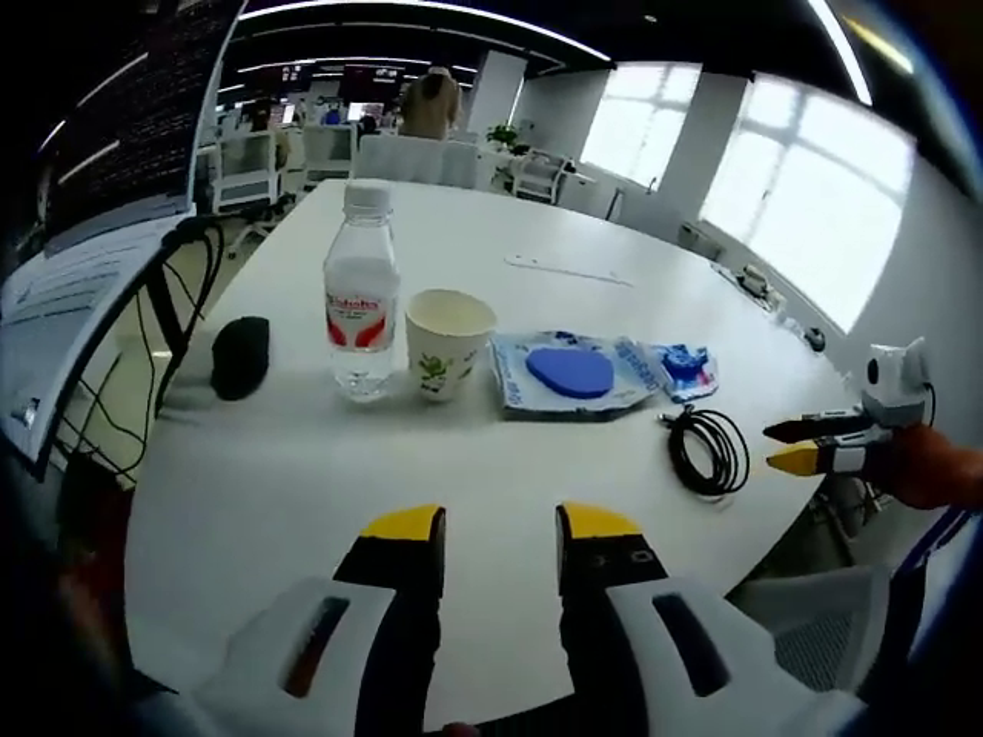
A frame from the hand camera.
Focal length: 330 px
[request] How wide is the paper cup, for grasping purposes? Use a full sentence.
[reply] The physical width of the paper cup comes out to 0.059 m.
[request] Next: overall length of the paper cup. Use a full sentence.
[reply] The longest side of the paper cup is approximately 0.093 m.
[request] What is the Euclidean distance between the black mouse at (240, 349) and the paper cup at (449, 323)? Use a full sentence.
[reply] The distance of the black mouse at (240, 349) from the paper cup at (449, 323) is about 0.199 m.
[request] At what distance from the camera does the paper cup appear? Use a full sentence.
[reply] The paper cup is at a depth of 0.280 m.
